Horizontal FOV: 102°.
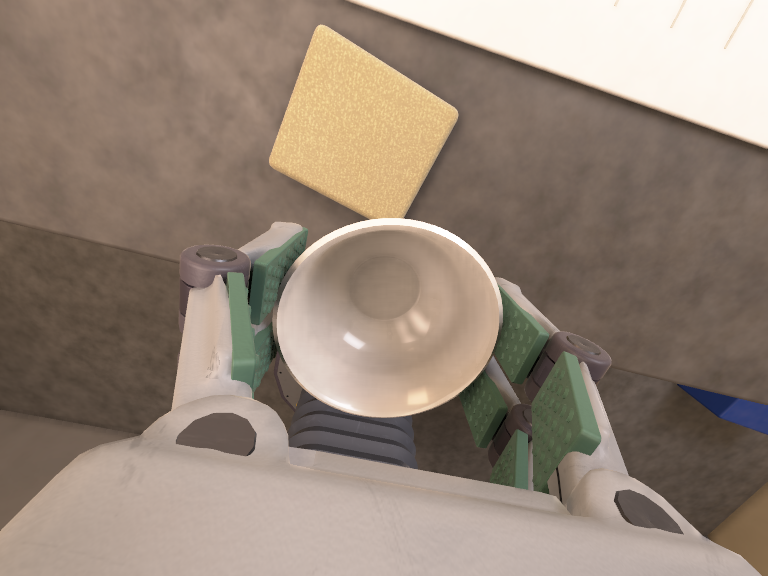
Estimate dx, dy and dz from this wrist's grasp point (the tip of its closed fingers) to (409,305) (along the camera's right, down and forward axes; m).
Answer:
(0.011, -0.004, 0.019)

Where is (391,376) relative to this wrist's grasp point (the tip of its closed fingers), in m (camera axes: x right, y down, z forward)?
(0.003, 0.027, 0.010)

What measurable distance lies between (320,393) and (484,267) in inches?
2.97

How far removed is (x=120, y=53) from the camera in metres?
0.346

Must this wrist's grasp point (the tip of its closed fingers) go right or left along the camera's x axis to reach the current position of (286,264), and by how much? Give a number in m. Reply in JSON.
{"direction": "left", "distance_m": 0.033}

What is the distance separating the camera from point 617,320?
48.6cm

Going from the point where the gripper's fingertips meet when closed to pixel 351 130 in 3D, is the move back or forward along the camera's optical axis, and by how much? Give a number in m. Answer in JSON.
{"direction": "forward", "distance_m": 0.232}

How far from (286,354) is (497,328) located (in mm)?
75

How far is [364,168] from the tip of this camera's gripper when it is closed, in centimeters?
29.4

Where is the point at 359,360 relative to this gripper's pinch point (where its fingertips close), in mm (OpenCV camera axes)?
(-12, 20, 14)

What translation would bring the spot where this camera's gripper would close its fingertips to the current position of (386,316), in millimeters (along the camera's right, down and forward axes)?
(1, 1, 21)

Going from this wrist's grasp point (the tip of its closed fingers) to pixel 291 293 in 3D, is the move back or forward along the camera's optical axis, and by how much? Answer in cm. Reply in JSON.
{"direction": "back", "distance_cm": 2.3}

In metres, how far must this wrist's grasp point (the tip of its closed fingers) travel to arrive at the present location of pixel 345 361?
0.028

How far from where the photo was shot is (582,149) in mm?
389

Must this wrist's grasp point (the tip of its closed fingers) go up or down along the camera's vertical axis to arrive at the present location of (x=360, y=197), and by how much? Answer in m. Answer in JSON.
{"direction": "up", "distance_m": 0.125}

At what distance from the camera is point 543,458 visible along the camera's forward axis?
6.8cm

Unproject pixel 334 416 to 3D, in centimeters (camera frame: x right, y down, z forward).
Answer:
(-11.3, 29.4, 71.7)

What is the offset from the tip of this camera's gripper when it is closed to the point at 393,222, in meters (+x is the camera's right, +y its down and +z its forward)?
(0.002, -0.032, -0.035)

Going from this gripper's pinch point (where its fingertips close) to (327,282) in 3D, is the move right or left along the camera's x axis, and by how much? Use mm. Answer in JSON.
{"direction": "left", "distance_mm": 25}

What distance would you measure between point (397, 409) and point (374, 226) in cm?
7.4
